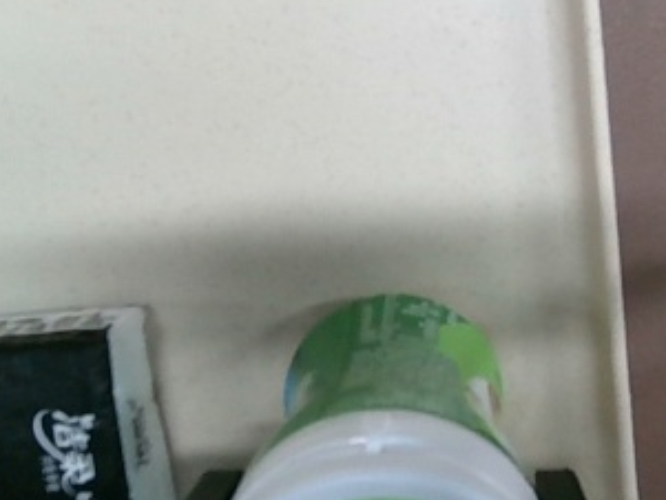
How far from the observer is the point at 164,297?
0.691 feet

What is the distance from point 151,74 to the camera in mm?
201

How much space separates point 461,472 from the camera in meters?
0.125

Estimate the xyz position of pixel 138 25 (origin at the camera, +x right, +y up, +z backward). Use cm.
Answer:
(-4.4, 5.1, -19.9)

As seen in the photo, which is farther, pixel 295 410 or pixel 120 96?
pixel 120 96

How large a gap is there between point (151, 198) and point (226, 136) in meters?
0.023

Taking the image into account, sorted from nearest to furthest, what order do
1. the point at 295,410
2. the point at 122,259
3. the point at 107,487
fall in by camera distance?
the point at 295,410
the point at 107,487
the point at 122,259

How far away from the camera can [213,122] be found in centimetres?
20.1

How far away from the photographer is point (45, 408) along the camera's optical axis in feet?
0.617

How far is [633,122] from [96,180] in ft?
0.413

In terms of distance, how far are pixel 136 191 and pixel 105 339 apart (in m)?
0.038

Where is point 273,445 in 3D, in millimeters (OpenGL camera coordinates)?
(-9, -31, -141)

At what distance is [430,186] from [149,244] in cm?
6.8

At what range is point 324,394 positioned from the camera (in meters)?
0.156

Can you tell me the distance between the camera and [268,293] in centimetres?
20.7

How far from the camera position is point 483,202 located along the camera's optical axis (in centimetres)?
19.6

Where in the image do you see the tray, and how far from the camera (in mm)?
(394, 9), 190 mm
